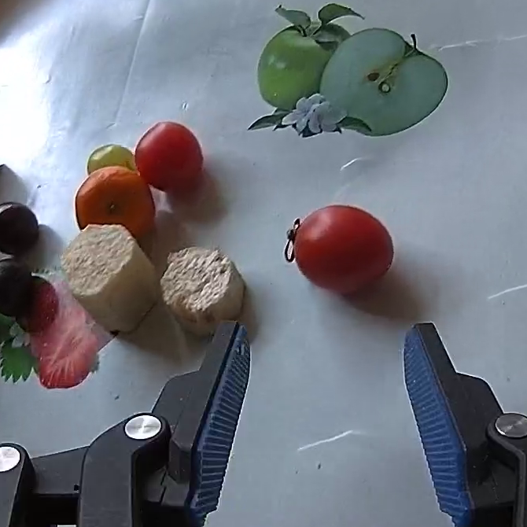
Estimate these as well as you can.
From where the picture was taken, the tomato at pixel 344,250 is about 16cm away.
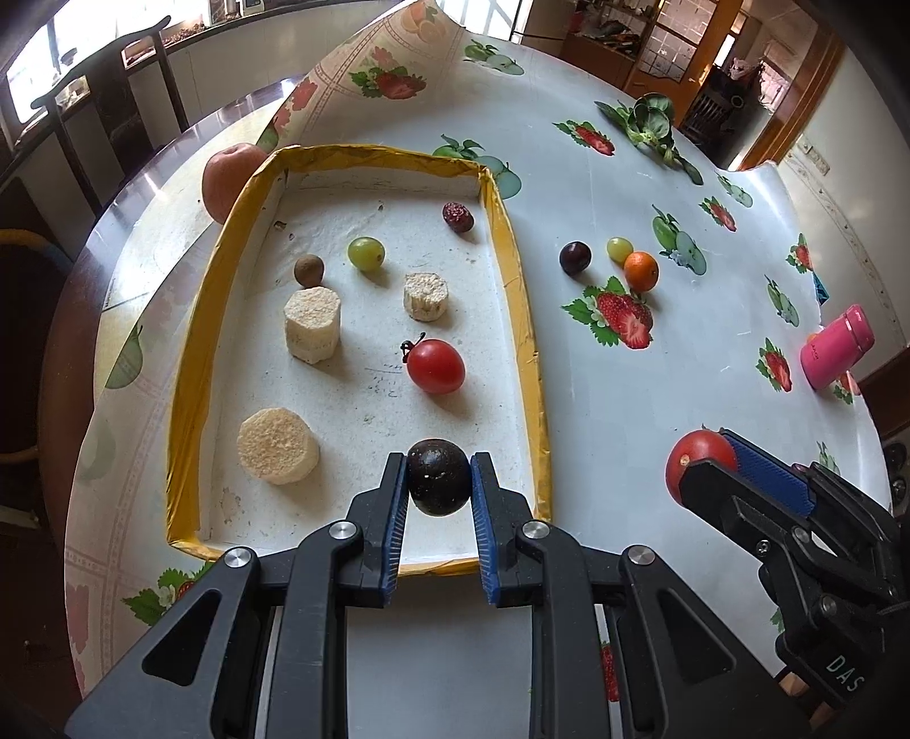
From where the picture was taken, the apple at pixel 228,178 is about 21cm away.
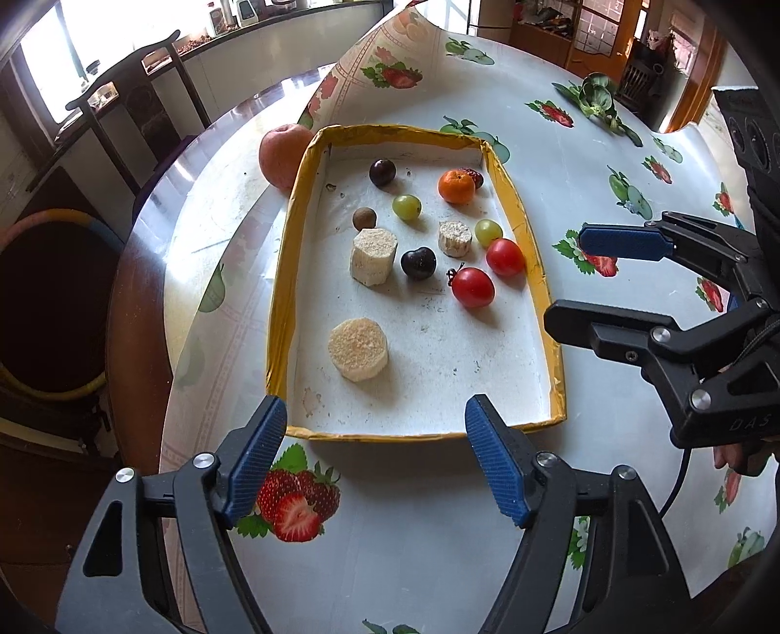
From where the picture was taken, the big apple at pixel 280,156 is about 26cm away.
